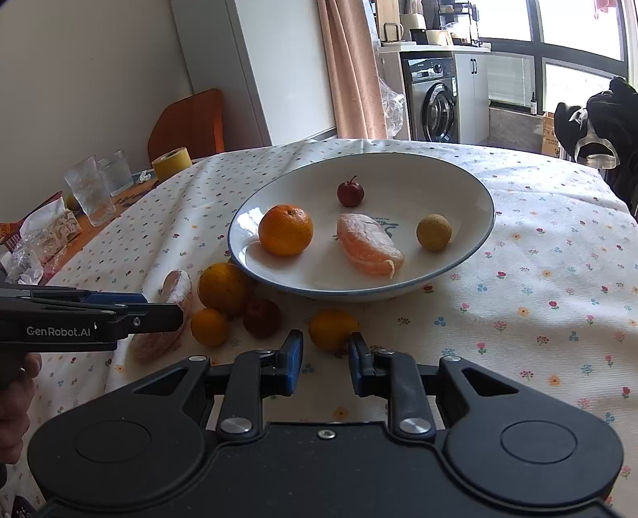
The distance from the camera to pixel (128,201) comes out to 54.5 cm.
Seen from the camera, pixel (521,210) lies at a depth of 24.5 cm.
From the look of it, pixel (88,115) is 93.2 cm from the camera.
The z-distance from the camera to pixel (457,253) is 18.0 cm.
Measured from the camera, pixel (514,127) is 208.5 cm away.
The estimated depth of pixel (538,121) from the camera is 185.4 cm.
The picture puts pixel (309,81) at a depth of 104.4 cm.
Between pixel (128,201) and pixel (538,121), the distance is 278.0 cm.
